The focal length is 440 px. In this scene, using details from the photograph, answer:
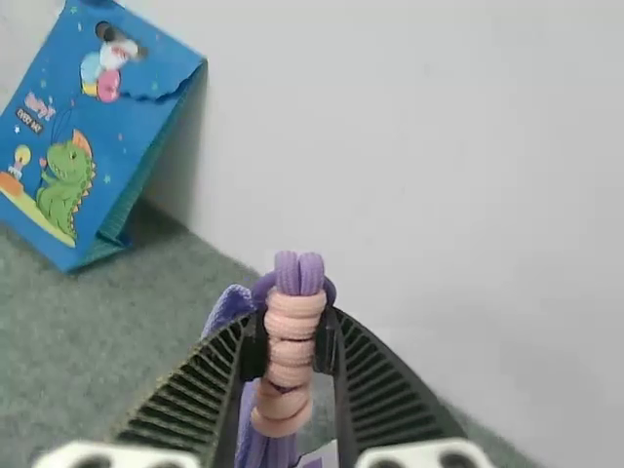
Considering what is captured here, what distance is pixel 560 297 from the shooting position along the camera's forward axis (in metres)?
0.365

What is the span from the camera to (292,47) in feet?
1.306

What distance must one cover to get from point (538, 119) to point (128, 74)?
0.397m

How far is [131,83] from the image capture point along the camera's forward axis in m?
0.461

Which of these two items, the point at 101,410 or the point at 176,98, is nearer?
the point at 101,410

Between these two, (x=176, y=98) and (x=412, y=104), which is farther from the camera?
(x=176, y=98)

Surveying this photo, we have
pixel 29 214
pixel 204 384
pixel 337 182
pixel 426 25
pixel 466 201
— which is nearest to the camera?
pixel 204 384

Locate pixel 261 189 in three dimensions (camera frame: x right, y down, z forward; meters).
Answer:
(-0.066, -0.049, 0.484)

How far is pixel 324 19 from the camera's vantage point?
374 millimetres

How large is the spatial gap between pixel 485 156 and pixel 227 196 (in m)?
0.291

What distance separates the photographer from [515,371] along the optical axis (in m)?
0.415

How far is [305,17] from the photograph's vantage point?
38.1 centimetres

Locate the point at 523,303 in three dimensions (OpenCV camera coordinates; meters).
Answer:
(0.175, 0.060, 0.384)

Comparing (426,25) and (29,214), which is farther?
(29,214)

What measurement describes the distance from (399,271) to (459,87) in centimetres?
18.1

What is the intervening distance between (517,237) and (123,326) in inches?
14.78

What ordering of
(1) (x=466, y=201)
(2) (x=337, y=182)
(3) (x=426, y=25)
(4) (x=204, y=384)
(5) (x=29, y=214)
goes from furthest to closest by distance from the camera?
(5) (x=29, y=214)
(2) (x=337, y=182)
(1) (x=466, y=201)
(3) (x=426, y=25)
(4) (x=204, y=384)

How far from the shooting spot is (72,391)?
37.5cm

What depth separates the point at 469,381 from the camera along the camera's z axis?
446 mm

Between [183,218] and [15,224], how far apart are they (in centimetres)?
18.1

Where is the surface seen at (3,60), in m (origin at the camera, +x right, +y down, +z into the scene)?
(-0.470, -0.256, 0.644)

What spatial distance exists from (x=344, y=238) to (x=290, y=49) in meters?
0.188

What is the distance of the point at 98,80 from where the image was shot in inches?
18.64
